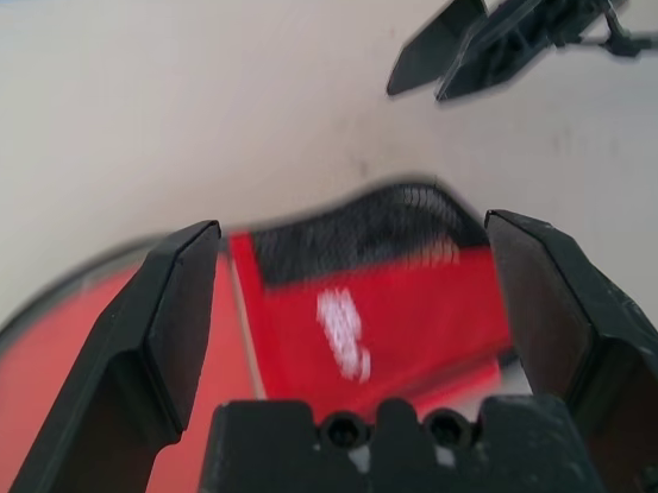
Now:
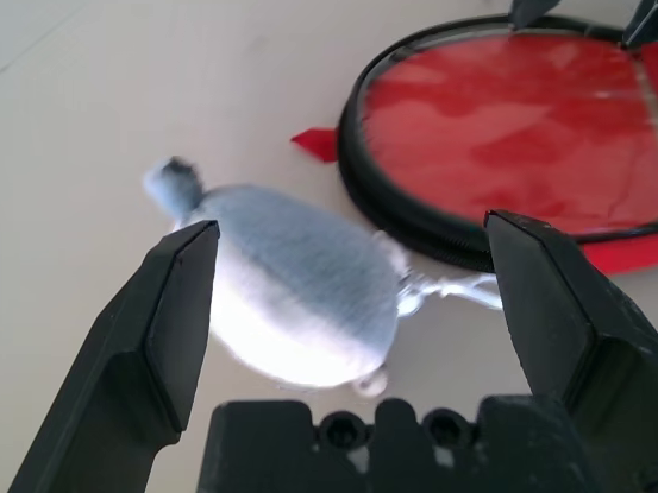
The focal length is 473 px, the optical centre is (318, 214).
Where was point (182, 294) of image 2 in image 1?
on the gripper
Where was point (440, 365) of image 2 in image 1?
out of view
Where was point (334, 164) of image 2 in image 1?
hidden
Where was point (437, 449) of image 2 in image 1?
on the gripper
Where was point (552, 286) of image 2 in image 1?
on the gripper
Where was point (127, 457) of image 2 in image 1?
on the gripper
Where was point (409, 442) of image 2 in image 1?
on the gripper
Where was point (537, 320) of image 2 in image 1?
on the gripper
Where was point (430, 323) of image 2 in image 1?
out of view
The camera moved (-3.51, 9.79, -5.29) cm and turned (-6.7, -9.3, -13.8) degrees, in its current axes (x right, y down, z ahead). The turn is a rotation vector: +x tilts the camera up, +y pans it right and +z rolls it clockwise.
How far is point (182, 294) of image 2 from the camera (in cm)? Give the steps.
In image 1: it moves with the camera, so can't triangulate
Depth ≈ 9.8 cm
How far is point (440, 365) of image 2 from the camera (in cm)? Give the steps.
In image 1: out of view, so can't triangulate
Depth ≈ 18.0 cm
